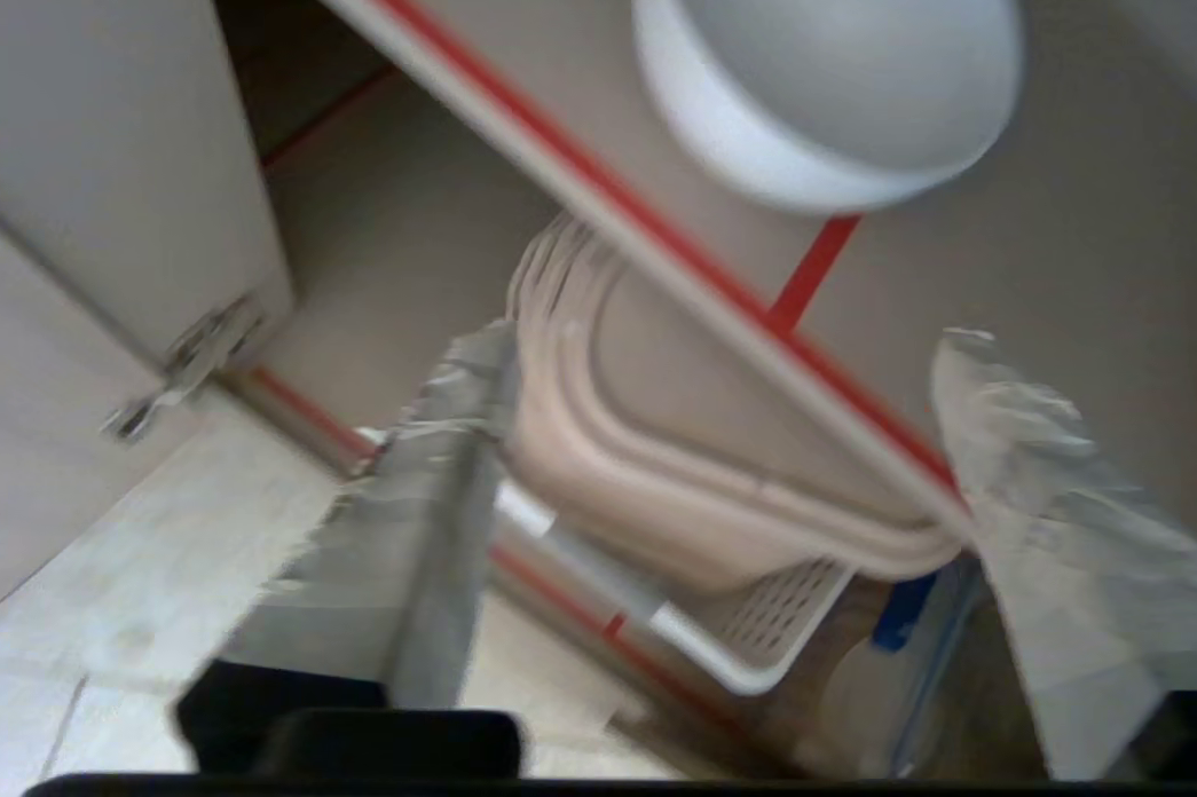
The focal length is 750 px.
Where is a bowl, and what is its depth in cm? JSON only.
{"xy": [833, 77], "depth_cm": 23.9}
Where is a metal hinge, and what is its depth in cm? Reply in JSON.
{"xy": [212, 340], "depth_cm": 46.3}
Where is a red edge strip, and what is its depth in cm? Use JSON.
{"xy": [691, 260], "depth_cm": 23.6}
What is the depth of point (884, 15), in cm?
23.5
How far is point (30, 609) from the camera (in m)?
0.542
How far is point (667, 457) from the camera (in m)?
0.324
